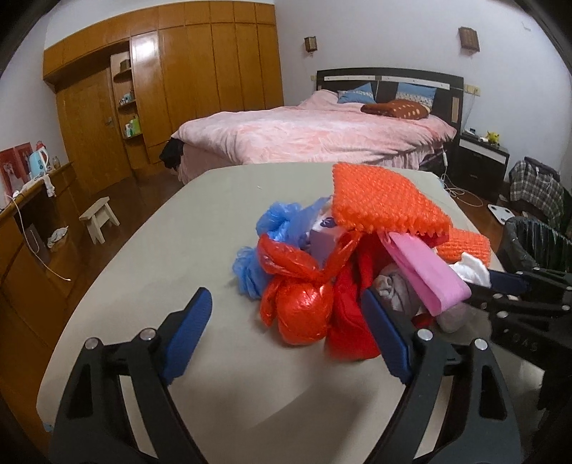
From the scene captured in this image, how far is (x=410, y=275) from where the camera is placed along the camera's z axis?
0.130 meters

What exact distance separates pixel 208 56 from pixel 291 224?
3.433 meters

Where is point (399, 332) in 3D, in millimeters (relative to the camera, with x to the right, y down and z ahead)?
(43, 38, 71)

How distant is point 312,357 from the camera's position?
5.83 inches

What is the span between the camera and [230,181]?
0.457 metres

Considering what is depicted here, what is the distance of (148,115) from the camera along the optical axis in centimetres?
214.7

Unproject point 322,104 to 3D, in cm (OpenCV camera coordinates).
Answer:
(39.0, -147.4, 215.1)

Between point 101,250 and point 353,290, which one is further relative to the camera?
point 101,250

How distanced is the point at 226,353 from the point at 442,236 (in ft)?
0.696

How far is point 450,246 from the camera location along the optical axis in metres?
0.211

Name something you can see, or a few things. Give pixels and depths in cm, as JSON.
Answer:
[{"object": "blue bag", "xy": [275, 221], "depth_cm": 19.1}, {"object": "pink bed", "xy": [315, 136], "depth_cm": 71.8}, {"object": "wooden wardrobe", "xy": [200, 82], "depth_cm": 236.9}, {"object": "small stool", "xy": [98, 220], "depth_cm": 125.9}, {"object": "beige table", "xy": [172, 257], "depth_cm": 26.2}, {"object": "knotted red bag", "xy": [304, 311], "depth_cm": 14.5}]

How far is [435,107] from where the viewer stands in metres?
1.480

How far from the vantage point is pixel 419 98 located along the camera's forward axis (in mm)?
1510

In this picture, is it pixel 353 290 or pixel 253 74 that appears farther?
pixel 253 74

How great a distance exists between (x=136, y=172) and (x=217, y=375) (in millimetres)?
3403

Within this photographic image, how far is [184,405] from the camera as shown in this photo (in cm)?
11.4

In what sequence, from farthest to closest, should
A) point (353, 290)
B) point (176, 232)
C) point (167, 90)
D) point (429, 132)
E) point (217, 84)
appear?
point (217, 84) → point (167, 90) → point (429, 132) → point (176, 232) → point (353, 290)

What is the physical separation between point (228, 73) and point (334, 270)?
11.548 ft
